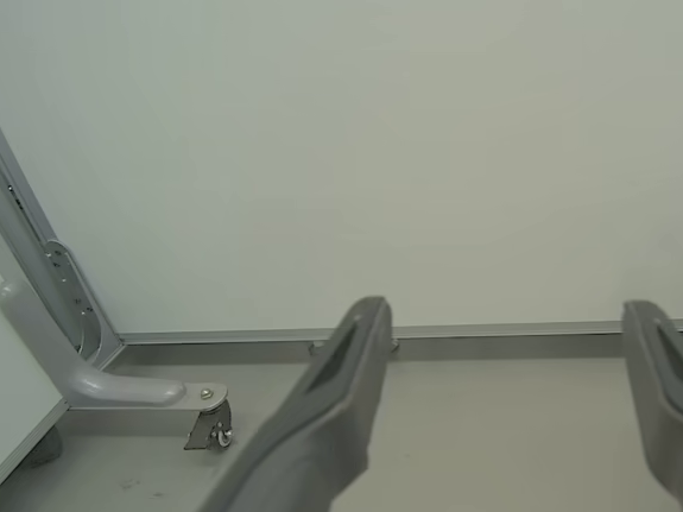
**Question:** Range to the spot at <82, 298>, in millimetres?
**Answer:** Approximately 920 millimetres.

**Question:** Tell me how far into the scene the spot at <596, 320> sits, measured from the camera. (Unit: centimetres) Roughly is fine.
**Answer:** The camera is 71 centimetres from the spot at <596, 320>.

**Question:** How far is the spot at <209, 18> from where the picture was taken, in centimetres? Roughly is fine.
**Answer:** 66 centimetres, roughly.

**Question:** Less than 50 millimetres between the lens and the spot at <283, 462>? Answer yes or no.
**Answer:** No.

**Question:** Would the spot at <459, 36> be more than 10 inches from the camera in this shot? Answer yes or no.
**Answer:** Yes.

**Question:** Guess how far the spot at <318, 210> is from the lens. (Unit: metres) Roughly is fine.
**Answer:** I'd estimate 0.75 metres.

